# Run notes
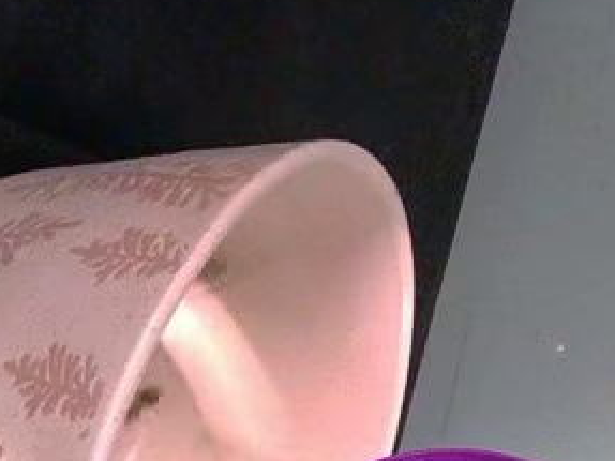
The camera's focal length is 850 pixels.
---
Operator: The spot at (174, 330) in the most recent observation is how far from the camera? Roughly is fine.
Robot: 23cm or so.
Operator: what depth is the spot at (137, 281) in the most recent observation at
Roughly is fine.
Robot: The spot at (137, 281) in the most recent observation sits about 13cm away.
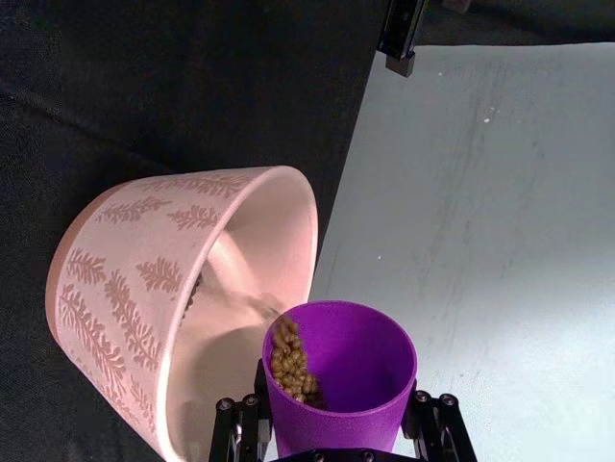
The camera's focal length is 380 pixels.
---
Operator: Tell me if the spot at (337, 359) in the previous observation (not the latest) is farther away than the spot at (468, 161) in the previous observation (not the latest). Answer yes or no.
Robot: No
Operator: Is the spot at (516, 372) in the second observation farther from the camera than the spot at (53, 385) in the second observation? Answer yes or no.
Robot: Yes
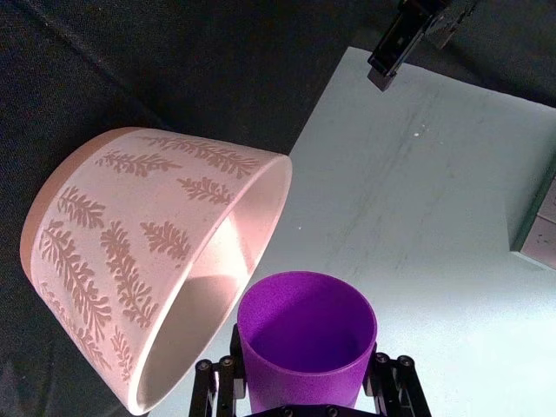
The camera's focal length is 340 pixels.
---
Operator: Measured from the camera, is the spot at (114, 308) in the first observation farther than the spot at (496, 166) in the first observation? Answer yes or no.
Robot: No
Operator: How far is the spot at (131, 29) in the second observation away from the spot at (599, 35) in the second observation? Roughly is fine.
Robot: My estimate is 78cm.
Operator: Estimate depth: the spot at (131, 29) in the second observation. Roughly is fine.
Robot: Estimated at 16cm.
